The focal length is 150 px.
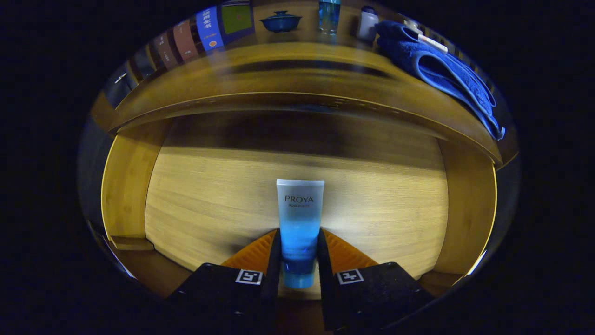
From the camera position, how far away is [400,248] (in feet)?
0.442

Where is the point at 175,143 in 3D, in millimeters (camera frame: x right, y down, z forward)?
(-200, -56, 176)

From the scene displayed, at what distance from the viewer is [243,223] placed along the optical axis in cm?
15.2

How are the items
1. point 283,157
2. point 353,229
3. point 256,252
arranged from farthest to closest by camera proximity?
point 283,157 → point 353,229 → point 256,252

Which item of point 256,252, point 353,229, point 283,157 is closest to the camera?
point 256,252

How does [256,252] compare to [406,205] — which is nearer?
[256,252]

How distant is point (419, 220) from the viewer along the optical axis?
0.143 meters

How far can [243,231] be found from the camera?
0.491ft

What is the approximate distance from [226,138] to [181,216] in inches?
5.46

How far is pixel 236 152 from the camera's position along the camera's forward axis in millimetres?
170

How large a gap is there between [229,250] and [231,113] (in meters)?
0.206

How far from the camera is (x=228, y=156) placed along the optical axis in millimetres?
169

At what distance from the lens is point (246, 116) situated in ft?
0.594

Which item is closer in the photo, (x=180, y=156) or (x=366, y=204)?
(x=366, y=204)

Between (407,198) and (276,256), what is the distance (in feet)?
0.530

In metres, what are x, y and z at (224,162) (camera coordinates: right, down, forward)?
(-0.092, -0.016, 0.168)

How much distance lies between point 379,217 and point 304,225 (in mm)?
90

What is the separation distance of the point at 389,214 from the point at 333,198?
0.071m

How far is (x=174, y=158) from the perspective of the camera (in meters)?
0.170

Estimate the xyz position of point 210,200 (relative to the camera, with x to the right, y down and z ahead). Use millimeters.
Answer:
(-108, 37, 158)

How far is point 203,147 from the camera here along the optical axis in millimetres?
173

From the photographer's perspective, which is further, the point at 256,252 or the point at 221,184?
the point at 221,184

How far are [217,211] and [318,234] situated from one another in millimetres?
119
